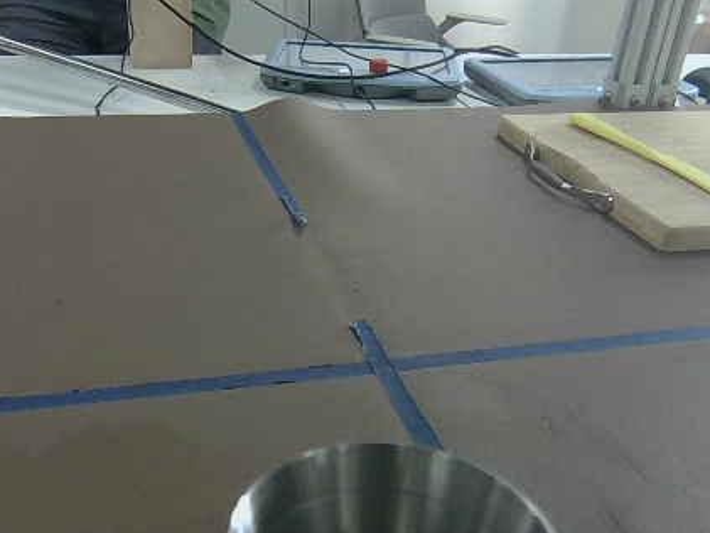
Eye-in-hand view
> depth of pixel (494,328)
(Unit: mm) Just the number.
397
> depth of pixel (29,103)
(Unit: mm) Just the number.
1028
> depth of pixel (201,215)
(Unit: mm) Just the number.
494
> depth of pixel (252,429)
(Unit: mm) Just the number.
309
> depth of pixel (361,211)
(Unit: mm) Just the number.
518
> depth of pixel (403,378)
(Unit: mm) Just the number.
350
